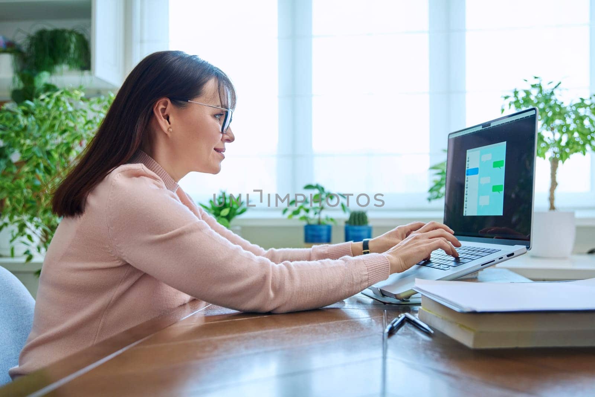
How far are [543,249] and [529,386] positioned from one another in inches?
64.8

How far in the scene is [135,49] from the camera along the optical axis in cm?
257

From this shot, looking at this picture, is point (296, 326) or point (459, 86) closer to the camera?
point (296, 326)

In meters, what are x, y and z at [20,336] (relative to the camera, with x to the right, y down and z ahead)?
(-0.56, 0.28, 0.95)

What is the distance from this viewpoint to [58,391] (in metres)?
0.41

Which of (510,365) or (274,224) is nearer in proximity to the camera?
(510,365)

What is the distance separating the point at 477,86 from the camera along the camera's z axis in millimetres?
2385

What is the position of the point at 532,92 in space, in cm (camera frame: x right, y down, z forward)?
(94, -42, 188)

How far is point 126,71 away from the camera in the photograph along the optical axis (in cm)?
258

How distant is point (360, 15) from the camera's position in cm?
246

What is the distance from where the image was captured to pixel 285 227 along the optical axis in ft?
7.90

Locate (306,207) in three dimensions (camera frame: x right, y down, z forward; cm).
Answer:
(4, 4, 239)

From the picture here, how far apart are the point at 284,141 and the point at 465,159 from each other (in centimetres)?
142

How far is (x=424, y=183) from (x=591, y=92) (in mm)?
891

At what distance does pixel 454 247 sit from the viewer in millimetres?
1001

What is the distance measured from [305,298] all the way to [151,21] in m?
2.29

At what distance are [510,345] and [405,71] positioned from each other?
2112 mm

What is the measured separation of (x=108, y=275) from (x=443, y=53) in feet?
6.87

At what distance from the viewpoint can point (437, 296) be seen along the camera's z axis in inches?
22.3

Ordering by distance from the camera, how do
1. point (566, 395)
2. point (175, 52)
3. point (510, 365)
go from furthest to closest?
point (175, 52) > point (510, 365) > point (566, 395)

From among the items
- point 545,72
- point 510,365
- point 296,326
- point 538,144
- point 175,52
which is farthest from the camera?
point 545,72

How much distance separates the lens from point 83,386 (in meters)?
0.42

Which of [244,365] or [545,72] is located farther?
[545,72]
